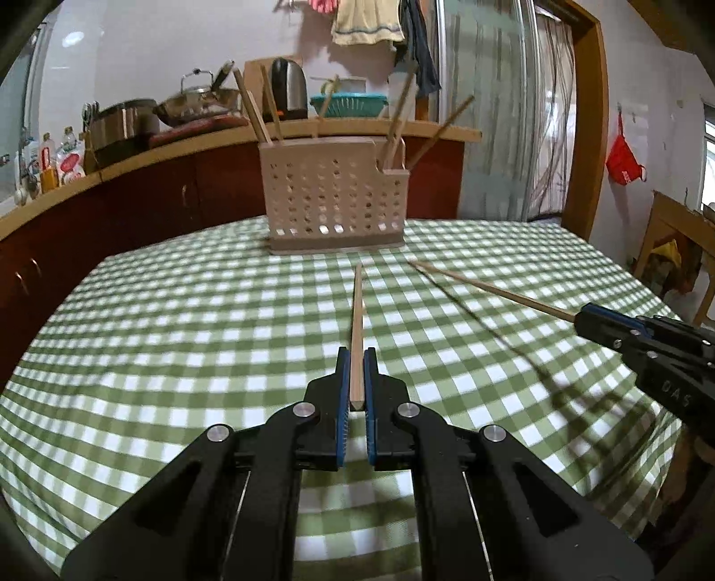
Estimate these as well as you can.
A straight line from the surface at (x=568, y=165) to the surface at (x=425, y=337) would be 230 cm long.
The distance between the lens and the surface at (x=381, y=77) is 95 cm.
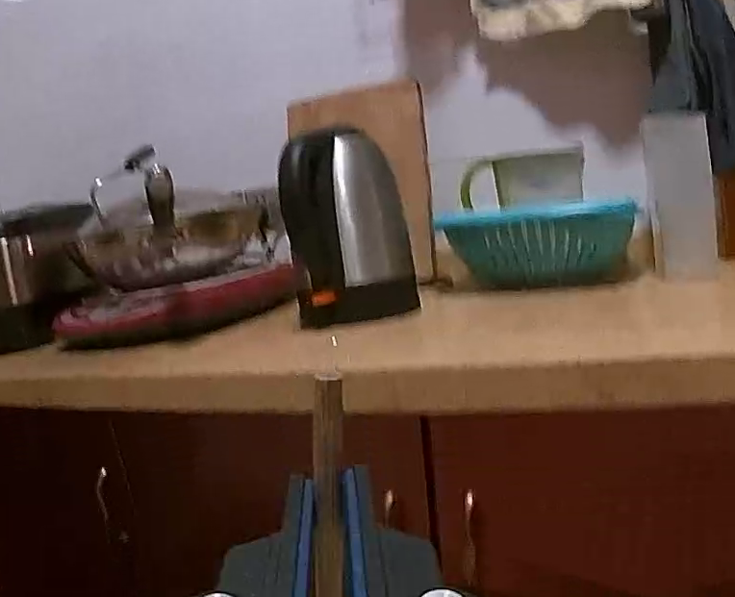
A straight line from the surface at (x=538, y=168) to the surface at (x=659, y=224) would be 18 cm long.
The distance between the lens and the surface at (x=659, y=224) is 71 cm.
